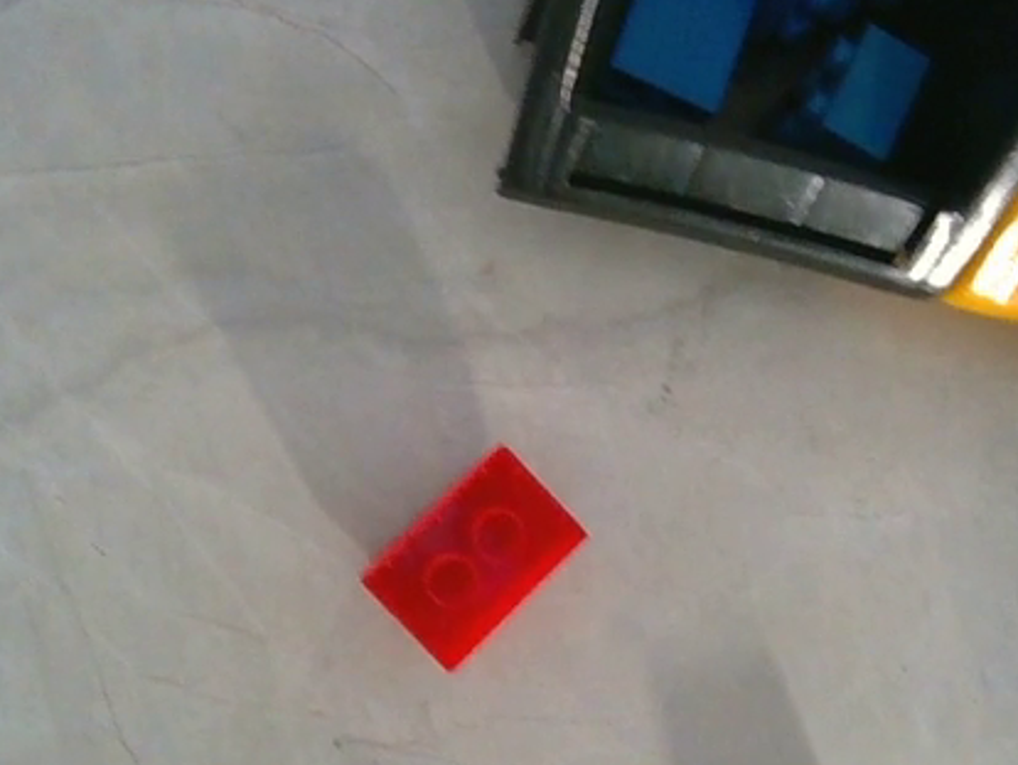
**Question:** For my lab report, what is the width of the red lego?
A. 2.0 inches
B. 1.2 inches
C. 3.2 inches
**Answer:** B

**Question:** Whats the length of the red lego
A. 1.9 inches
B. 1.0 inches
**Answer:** A

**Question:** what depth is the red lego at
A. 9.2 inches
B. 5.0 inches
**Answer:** A

